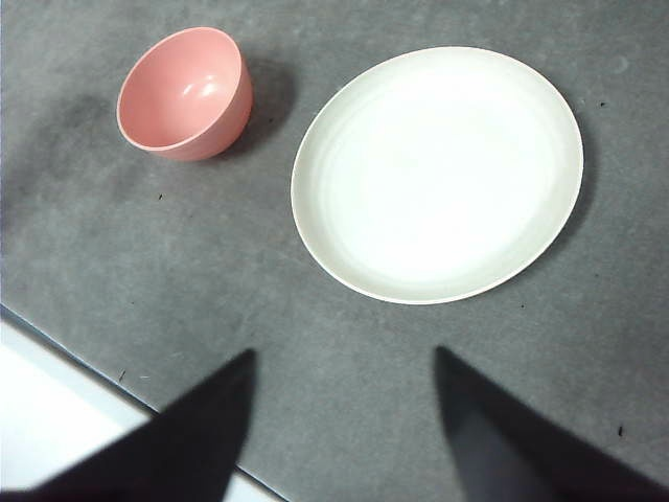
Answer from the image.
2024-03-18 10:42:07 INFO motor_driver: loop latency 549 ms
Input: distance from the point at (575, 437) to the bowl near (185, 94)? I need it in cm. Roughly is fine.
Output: approx. 45 cm
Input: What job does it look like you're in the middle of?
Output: It looks like a tableware handling task, perhaps picking up the bowl and putting it on the plate, though nothing has been grasped yet.
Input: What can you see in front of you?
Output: Pink bowl, white plate, grey surface, dark gripper fingers
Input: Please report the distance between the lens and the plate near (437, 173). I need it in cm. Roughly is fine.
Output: approx. 35 cm
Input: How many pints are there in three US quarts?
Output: There are six US pints in three US quarts.
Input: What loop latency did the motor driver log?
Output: The motor driver logged a loop latency of 549 ms.
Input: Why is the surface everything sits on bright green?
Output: It isn't bright green; the surface is a mottled dark grey.
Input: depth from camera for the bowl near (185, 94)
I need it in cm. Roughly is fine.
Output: approx. 45 cm
